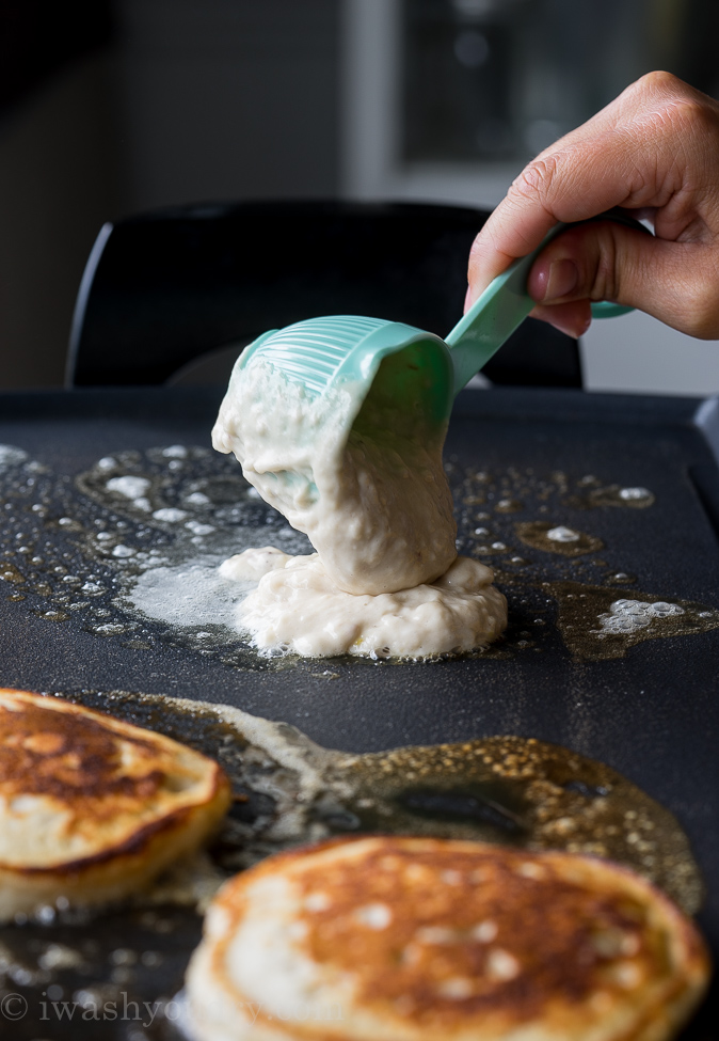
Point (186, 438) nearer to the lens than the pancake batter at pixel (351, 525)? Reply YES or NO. NO
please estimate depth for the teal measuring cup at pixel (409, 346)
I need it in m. The depth is 0.464 m.
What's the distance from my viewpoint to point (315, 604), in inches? 18.3 in from the camera.
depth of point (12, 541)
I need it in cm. Roughly 52.0 cm.
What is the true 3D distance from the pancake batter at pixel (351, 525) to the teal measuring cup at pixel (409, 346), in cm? Estimated: 5.8 cm.
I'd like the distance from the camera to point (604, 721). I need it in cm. 42.0 cm or so.
